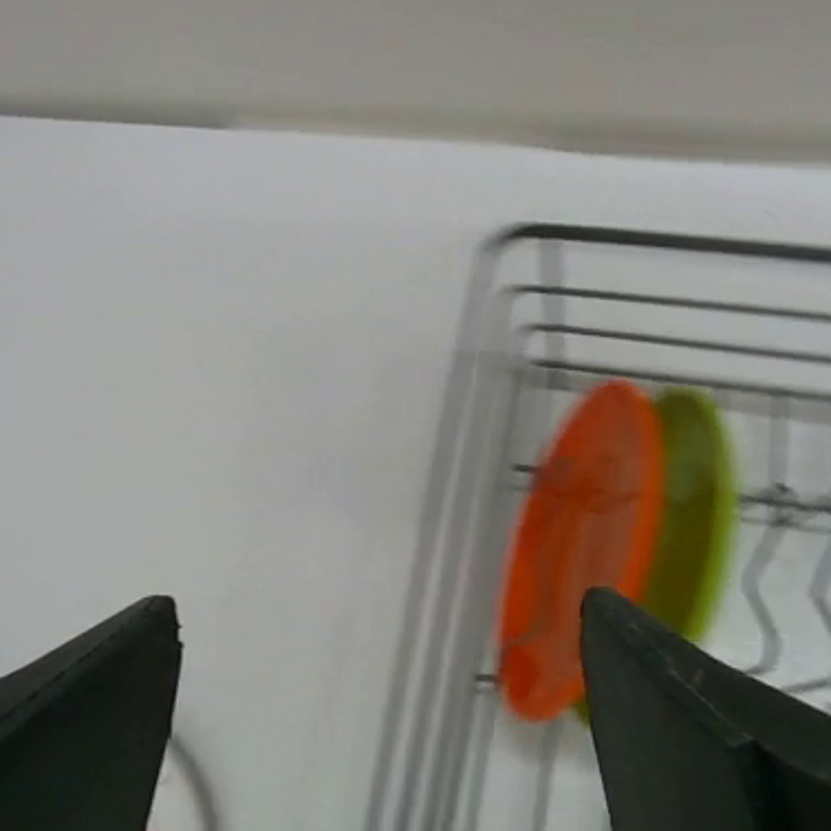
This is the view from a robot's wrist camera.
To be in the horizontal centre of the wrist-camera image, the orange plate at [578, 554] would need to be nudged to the left.
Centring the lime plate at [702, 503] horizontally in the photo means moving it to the left.
